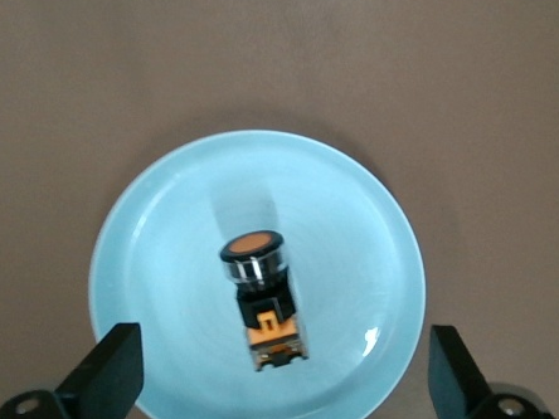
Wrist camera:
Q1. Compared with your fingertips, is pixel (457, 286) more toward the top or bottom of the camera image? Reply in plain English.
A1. Pixel (457, 286) is closer to the top edge than the fingertips.

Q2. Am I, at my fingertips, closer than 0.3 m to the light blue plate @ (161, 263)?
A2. yes

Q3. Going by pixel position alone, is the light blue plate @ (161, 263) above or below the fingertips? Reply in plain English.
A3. The light blue plate @ (161, 263) appears above the fingertips in the image.

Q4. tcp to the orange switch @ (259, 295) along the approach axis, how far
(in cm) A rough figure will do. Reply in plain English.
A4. Measured along the approach axis, the fingertips are short of the orange switch @ (259, 295) by 9 cm.

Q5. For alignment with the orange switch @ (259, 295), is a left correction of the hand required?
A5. yes

